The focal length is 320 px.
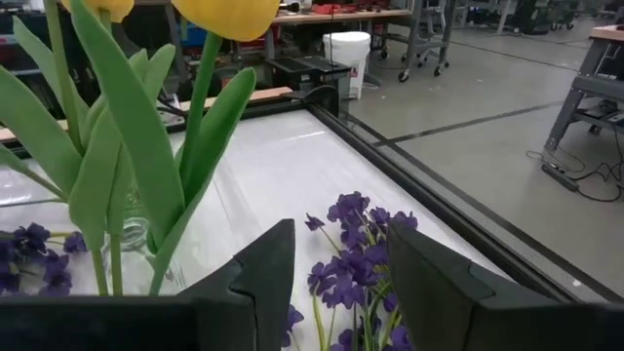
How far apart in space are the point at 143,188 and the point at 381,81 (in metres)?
3.866

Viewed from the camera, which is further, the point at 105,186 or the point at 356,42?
the point at 356,42

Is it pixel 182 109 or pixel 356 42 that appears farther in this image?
pixel 356 42

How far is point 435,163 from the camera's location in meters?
2.193

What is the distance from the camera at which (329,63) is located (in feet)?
7.806

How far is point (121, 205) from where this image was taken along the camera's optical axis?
16.3 cm

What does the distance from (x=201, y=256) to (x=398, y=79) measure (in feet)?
12.503

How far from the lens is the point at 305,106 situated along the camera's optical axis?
0.756 meters

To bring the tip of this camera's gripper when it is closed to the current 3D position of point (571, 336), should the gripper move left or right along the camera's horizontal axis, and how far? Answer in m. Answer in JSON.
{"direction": "right", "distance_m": 0.022}

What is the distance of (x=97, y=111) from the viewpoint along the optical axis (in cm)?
14.8

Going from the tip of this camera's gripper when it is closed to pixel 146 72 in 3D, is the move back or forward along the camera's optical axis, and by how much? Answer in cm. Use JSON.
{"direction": "forward", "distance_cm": 4.9}

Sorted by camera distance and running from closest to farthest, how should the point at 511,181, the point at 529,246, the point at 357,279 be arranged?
1. the point at 357,279
2. the point at 529,246
3. the point at 511,181

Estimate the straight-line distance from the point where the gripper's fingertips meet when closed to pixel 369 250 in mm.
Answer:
240

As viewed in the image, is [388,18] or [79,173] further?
[388,18]

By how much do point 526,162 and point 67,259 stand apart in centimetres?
257.6

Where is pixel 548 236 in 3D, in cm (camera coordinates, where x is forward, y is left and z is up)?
(160.5, -120.7, -30.5)

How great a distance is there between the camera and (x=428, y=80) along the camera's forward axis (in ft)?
12.274

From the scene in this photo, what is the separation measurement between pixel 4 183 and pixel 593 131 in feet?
11.256

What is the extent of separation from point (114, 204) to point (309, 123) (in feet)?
1.820

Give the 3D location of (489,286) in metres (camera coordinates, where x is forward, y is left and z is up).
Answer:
(0.063, -0.035, -0.022)

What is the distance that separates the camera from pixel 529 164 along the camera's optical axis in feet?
7.161

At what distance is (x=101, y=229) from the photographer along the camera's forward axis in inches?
6.32

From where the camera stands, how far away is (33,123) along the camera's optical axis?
130 millimetres

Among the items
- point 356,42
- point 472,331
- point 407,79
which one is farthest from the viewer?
point 407,79

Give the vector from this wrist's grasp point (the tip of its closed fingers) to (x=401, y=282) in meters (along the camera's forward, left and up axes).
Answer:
(-0.018, -0.015, -0.012)

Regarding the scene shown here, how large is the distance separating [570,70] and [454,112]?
7.487ft

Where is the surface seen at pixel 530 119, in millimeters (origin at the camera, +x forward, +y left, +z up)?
(2796, -1943, 517)
